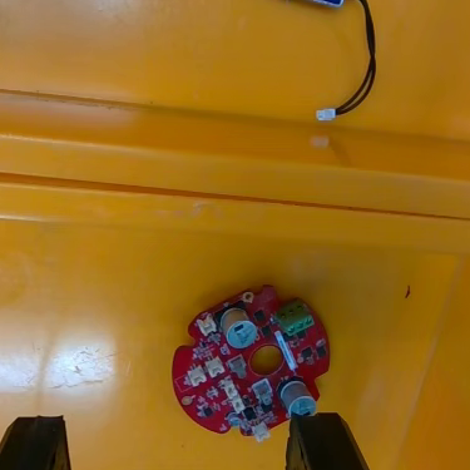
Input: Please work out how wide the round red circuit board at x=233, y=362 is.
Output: 90 mm
